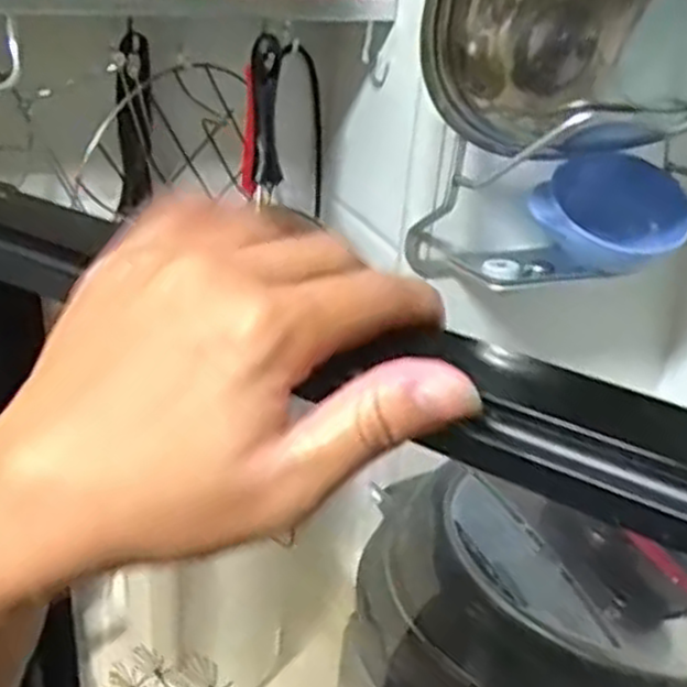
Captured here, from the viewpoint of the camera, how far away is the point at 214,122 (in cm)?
73.4

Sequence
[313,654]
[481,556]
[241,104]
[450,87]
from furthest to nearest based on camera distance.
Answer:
[313,654], [241,104], [450,87], [481,556]

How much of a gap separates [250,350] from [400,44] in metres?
0.583

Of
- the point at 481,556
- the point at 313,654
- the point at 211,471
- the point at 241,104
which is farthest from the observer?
the point at 313,654

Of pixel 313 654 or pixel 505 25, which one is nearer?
pixel 505 25

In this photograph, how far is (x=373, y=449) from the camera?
0.210 meters

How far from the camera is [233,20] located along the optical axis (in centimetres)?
69.2

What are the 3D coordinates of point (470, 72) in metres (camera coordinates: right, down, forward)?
(0.088, -0.189, 0.604)

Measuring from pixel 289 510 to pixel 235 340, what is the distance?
4.4cm

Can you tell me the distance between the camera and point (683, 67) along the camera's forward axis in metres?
0.721

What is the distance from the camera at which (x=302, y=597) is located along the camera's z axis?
807 millimetres

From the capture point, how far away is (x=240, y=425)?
8.03 inches

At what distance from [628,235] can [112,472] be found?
68.8cm

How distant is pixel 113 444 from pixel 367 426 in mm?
62

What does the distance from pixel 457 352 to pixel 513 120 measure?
0.185m

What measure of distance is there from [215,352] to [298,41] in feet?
2.114

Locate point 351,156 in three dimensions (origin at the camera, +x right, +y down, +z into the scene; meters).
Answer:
(0.007, -0.180, 0.831)

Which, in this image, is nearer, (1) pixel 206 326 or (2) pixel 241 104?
(1) pixel 206 326

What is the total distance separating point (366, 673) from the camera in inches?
24.20

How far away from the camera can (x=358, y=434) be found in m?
0.208

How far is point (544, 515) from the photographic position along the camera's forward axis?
2.002 feet

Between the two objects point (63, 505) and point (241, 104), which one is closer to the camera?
point (63, 505)

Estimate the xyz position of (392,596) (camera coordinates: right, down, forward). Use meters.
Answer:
(0.034, 0.180, 0.610)
